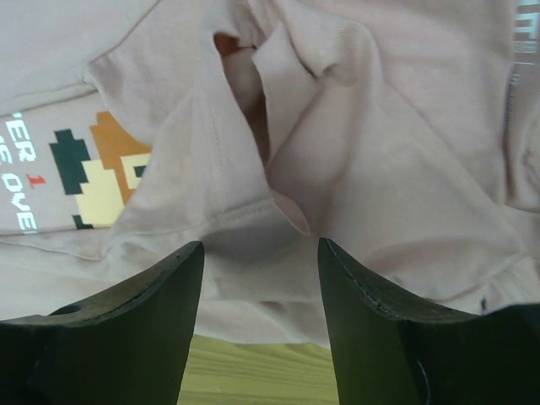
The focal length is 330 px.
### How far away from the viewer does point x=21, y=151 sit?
8.5 in.

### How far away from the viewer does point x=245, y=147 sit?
5.6 in.

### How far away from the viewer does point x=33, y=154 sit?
8.4 in.

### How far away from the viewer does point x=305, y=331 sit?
7.8 in.

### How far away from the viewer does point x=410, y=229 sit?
6.6 in.

